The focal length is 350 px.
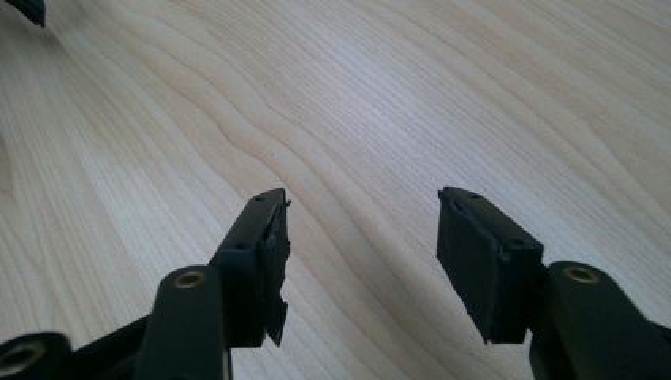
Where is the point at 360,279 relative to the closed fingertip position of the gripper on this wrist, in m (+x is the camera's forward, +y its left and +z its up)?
(0.031, -0.002, -0.031)

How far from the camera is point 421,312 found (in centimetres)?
13.6

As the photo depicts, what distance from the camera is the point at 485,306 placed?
75mm

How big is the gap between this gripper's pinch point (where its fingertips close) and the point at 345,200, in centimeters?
4.4

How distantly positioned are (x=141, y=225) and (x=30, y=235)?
6.0 cm

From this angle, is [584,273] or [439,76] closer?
[584,273]

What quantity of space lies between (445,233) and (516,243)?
0.087 feet

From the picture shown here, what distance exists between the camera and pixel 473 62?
174 millimetres

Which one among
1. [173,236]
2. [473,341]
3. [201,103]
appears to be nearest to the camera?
[473,341]

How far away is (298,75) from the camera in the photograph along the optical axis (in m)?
0.185

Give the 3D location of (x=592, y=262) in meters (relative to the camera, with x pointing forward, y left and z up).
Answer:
(0.135, -0.102, -0.029)

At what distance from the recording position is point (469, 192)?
0.310 ft

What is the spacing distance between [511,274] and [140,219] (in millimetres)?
162

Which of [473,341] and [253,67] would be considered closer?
[473,341]

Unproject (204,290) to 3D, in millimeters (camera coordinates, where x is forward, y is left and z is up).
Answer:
(63, 24, -19)

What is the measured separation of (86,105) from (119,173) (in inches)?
2.17

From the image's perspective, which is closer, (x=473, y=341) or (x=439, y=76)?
(x=473, y=341)

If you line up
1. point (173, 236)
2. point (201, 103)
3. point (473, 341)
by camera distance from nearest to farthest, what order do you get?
1. point (473, 341)
2. point (173, 236)
3. point (201, 103)

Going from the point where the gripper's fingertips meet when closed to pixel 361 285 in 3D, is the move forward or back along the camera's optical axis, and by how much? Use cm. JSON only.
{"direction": "forward", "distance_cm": 3.0}

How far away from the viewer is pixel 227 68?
0.631 feet

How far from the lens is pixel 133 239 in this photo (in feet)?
0.532

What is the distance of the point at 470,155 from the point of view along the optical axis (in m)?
0.157

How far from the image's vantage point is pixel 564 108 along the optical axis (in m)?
0.160

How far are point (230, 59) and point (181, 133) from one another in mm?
51

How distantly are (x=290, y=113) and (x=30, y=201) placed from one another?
0.143 metres

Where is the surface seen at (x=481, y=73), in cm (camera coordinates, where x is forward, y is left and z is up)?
(17.1, -7.3, 5.8)

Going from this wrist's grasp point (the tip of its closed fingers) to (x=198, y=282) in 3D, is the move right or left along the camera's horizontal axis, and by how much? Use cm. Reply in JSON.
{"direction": "left", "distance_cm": 3.5}
